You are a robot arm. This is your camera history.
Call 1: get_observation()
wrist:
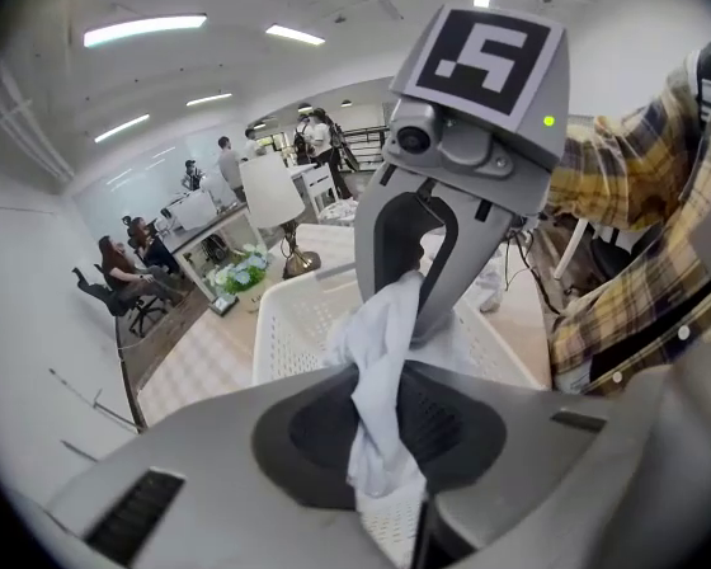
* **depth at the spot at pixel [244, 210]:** 157.2 centimetres
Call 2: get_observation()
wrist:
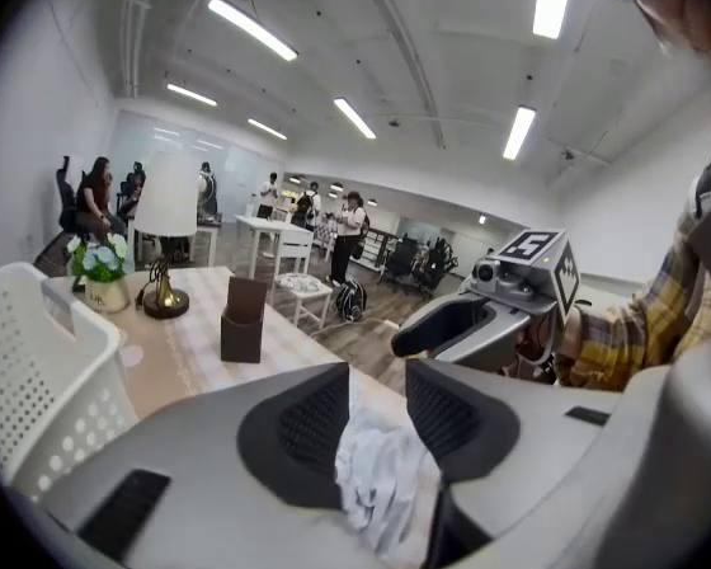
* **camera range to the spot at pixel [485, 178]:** 320.3 centimetres
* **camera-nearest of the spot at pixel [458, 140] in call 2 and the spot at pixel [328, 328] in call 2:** the spot at pixel [328, 328] in call 2
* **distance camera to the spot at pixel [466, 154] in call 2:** 327.2 centimetres
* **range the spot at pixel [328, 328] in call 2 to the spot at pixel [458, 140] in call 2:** 440.0 centimetres
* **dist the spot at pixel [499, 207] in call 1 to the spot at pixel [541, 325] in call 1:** 47.5 centimetres
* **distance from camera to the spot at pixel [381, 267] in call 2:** 484.1 centimetres
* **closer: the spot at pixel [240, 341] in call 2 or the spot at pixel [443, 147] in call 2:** the spot at pixel [240, 341] in call 2
